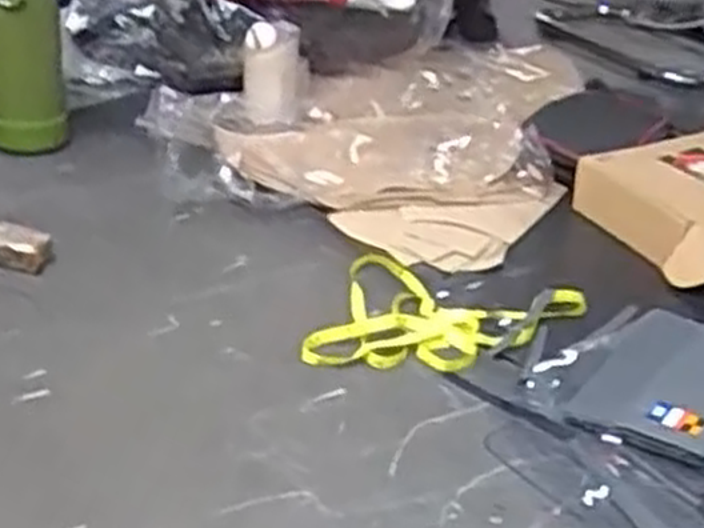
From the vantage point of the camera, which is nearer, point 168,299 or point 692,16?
point 168,299

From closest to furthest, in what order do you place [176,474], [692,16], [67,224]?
[176,474]
[67,224]
[692,16]

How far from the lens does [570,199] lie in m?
1.341

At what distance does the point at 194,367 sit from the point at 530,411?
1.021 feet

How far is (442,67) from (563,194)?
0.467 meters

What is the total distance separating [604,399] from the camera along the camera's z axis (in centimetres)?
92.4

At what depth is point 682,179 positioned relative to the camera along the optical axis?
128.6 cm

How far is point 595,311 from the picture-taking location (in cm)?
108.9

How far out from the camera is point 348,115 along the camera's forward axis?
5.298 ft

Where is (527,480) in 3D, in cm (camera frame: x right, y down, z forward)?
(14.2, 17.6, 83.8)

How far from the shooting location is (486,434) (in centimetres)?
89.4

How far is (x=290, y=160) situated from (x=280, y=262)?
326mm

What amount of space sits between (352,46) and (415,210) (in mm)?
507

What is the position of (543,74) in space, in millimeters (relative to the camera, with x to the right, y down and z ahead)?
(327, -326, 1754)

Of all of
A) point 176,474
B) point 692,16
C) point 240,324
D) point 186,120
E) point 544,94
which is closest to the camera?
point 176,474

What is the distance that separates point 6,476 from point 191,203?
0.489m

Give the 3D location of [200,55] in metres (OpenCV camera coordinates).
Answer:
(-0.235, -0.326, 1.647)

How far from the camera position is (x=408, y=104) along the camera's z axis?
167.8cm

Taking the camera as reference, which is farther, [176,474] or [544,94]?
[544,94]

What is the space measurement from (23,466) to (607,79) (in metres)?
1.338

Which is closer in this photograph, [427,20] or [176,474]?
[176,474]

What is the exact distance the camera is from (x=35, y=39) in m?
1.348

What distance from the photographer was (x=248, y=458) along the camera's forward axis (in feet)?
2.772
